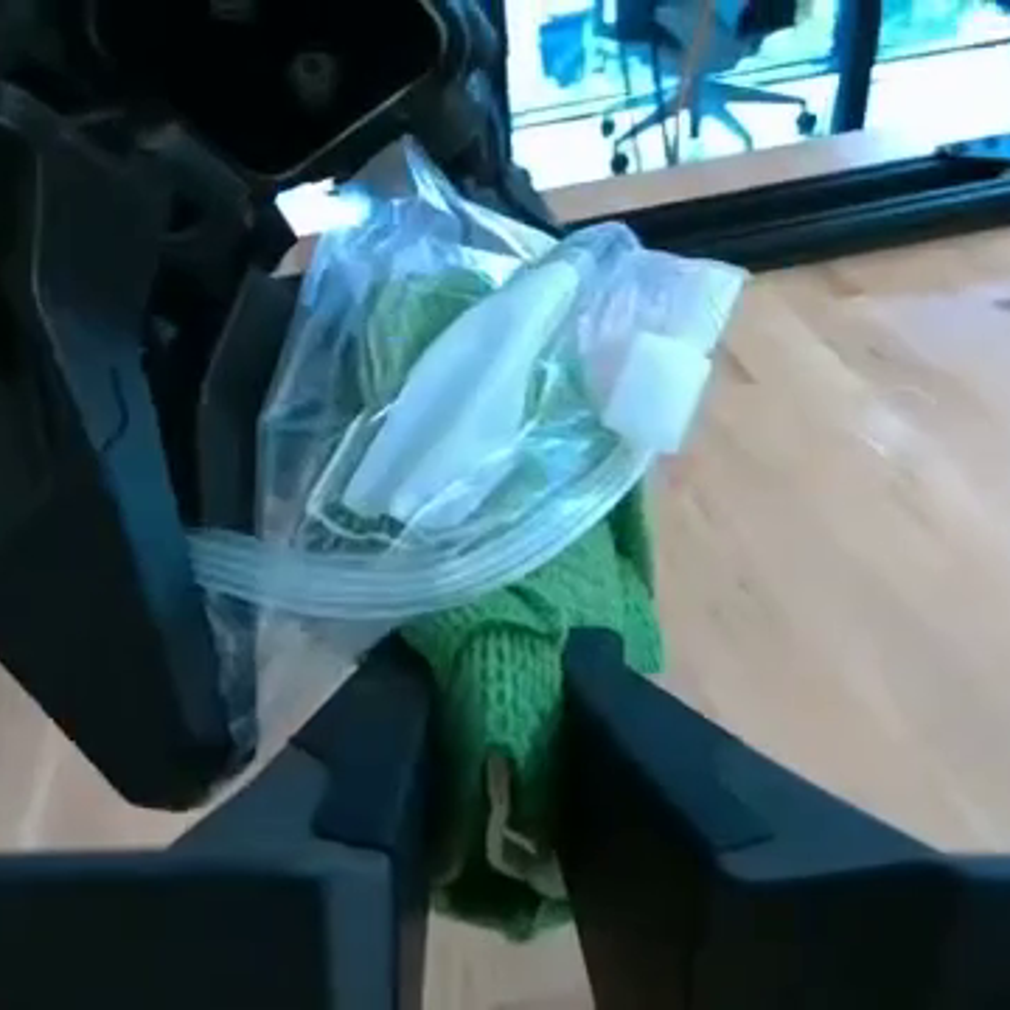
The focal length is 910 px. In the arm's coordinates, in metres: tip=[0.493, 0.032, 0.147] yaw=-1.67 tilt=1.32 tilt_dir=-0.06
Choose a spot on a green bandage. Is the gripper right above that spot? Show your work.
Green bandage: at (545, 660)
Where the gripper would land: (492, 663)
Gap right in the image ≈ 0.006 m
Gap up in the image ≈ -0.012 m
Image right, in the arm's axes = (cos(yaw), sin(yaw)) = (cos(-1.67), sin(-1.67)) = (-0.099, -0.995)
Image up, in the arm's axes = (-sin(yaw), cos(yaw)) = (0.995, -0.099)
Move = gap right · image right + gap up · image up = 0.006 · (-0.099, -0.995) + (-0.012) · (0.995, -0.099) = (-0.013, -0.005) m
Target = tip + move = (0.493, 0.032) + (-0.013, -0.005) = (0.480, 0.027) m
Distance to move = √((-0.013)² + (-0.005)²) = 0.014 m
Lined up (within 0.02 m)? 0.014 < 0.02, so yes
